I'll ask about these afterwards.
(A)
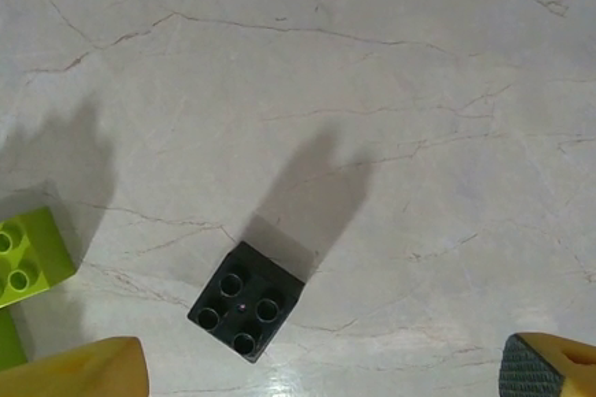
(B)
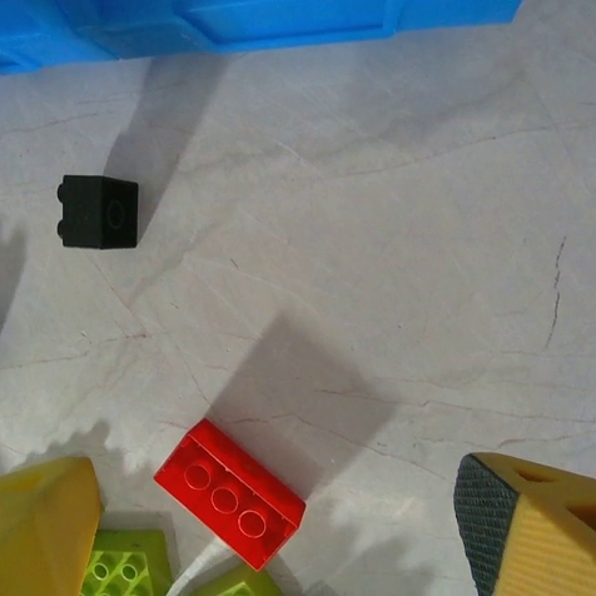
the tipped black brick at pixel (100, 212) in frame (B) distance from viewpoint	21.0 centimetres
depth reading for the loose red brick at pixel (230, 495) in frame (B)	22.1 centimetres
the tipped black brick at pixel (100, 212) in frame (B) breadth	3.4 centimetres
